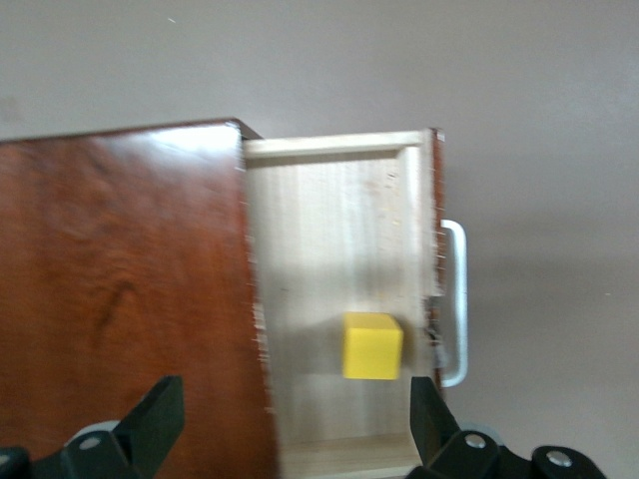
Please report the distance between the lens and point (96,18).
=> 0.458 m
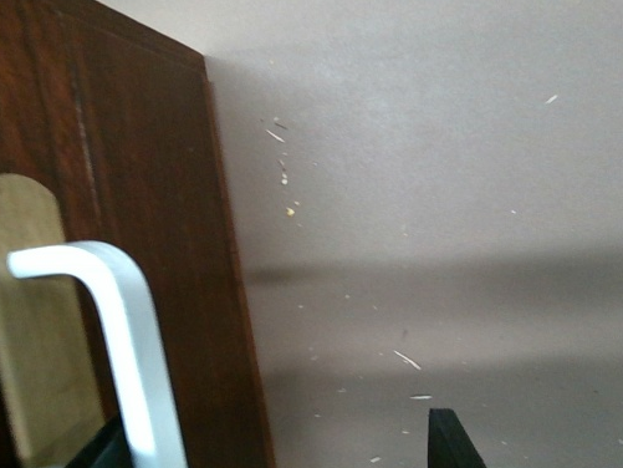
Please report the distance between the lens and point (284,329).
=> 0.275 m
